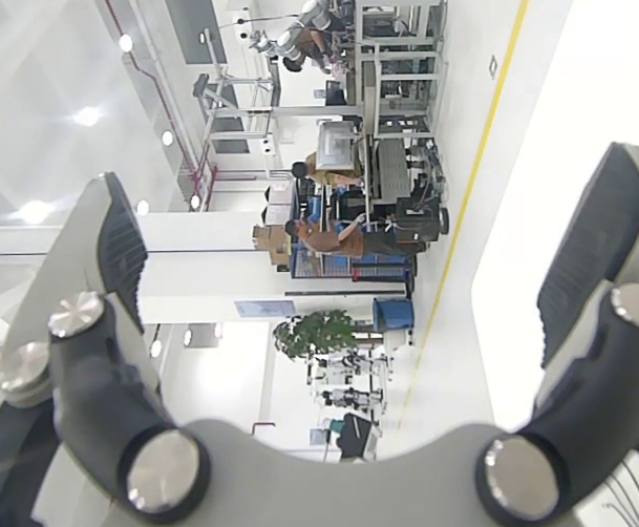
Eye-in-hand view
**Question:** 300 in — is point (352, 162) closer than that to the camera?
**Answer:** yes

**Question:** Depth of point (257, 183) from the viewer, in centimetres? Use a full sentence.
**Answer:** From the viewpoint of this photo, point (257, 183) is 776.6 cm away.

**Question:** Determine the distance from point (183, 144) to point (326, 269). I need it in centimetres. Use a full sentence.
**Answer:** Between point (183, 144) and point (326, 269), the distance is 365.7 cm.

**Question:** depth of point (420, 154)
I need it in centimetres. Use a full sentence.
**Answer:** From where the picture was taken, point (420, 154) is about 477.3 cm away.

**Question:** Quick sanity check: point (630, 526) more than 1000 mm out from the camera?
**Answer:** no

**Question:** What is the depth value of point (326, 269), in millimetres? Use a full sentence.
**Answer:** The camera is separated from point (326, 269) by 6382 mm.

